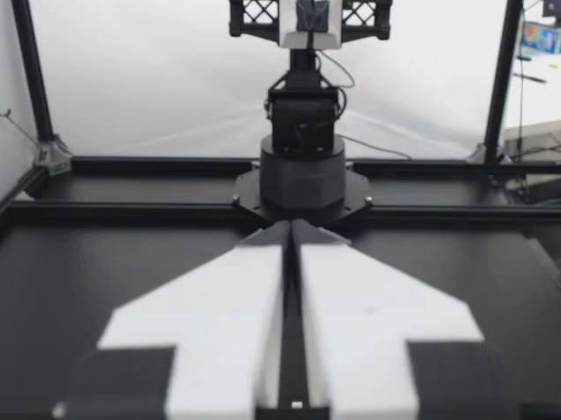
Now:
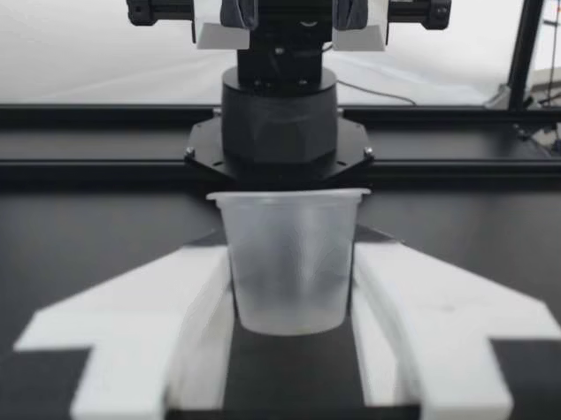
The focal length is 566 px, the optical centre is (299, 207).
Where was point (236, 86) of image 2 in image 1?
[271, 151]
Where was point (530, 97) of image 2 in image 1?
[502, 154]
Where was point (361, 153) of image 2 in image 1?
[363, 201]
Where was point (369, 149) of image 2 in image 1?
[369, 198]
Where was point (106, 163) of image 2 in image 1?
[175, 206]
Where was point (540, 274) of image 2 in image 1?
[484, 292]
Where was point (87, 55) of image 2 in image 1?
[153, 116]
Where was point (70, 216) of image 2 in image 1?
[152, 245]
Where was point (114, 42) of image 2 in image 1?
[174, 106]
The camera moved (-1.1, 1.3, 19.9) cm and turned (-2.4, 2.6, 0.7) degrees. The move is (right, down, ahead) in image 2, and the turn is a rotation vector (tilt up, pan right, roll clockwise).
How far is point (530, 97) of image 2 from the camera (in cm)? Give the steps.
Same point in image 1: (502, 154)
Lens distortion: small
Without the rotation = (502, 154) rotated by (2.4, -2.6, -0.7) degrees = (474, 129)
Parallax in x = 474 - 530 = -56 px
Pixels from centre = 474 - 299 = 175 px
Depth = (focal length * move right - pixels from centre * move ahead) / parallax = (566 * (-1.1) - 175 * 19.9) / (-56) = (-622.6 - 3482.5) / (-56) = -4105.1 / (-56) = 73.3 cm
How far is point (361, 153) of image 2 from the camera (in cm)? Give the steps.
Same point in image 1: (363, 201)
Lens distortion: small
Without the rotation = (363, 201) rotated by (2.4, -2.6, -0.7) degrees = (337, 177)
Parallax in x = 337 - 361 = -24 px
Pixels from centre = 337 - 299 = 38 px
Depth = (focal length * move right - pixels from centre * move ahead) / parallax = (566 * (-1.1) - 38 * 19.9) / (-24) = (-622.6 - 756.2) / (-24) = -1378.8 / (-24) = 57.4 cm
